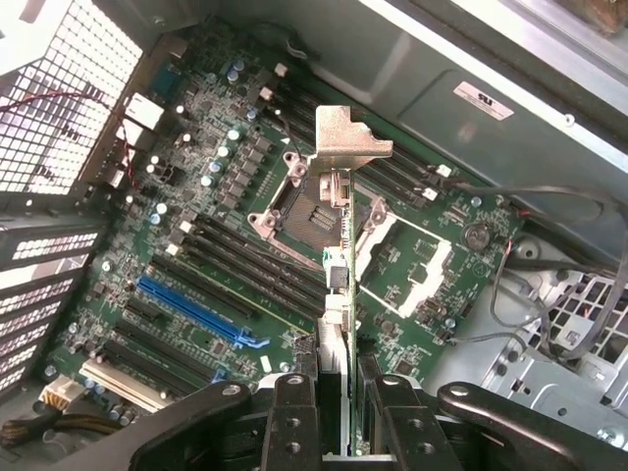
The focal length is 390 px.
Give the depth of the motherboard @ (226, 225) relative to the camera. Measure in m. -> 0.306 meters.
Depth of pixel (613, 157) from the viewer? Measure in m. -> 0.162 meters.
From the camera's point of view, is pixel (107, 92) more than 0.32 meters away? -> No.
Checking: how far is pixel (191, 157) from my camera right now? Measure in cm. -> 30.2 centimeters.
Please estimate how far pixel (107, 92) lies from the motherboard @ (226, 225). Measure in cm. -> 12.1 centimeters.
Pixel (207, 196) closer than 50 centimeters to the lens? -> Yes.
